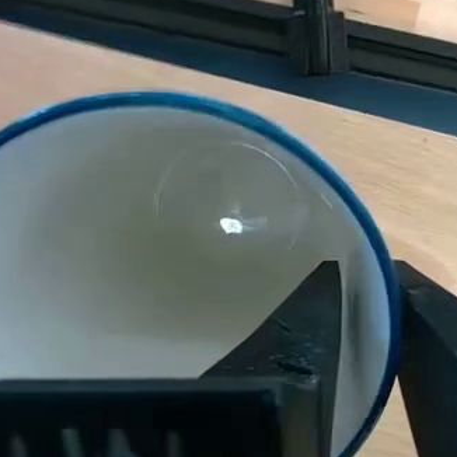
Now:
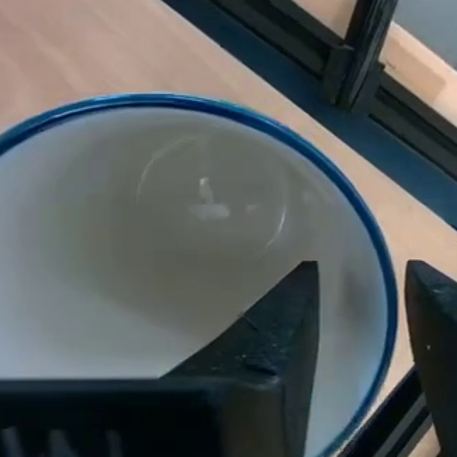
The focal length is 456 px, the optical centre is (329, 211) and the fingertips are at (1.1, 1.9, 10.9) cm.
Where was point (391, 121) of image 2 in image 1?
[377, 65]
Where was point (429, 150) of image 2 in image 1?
[430, 77]
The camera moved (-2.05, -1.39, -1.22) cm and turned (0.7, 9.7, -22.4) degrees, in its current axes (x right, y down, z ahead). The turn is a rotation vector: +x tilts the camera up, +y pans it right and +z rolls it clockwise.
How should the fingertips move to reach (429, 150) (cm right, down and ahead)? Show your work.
In image 1: (430, 77)
Lens distortion: small
Without the rotation = (430, 77) rotated by (-0.7, -9.7, 22.4) degrees = (393, 119)
Parallax in x = 393 - 429 = -36 px
Pixels from centre = 393 - 329 = 64 px
Depth = (focal length * move right - pixels from centre * move ahead) / parallax = (456 * (-2.05) - 64 * (-1.22)) / (-36) = (-934.8 - (-78.08)) / (-36) = -856.72 / (-36) = 23.8 cm
Right of the camera = (x - centre x) * depth / focal length = (429 - 329) * 23.8 / 456 = 5.2 cm
Down from the camera = (y - centre y) * depth / focal length = (150 - 211) * 23.8 / 456 = -3.2 cm
Offset = (right, down, depth) - fingertips = (5.2, -3.2, 23.8) - (1.1, 1.9, 10.9) = (4.1, -5.1, 12.9) cm
Would the fingertips close on that exact spot? no
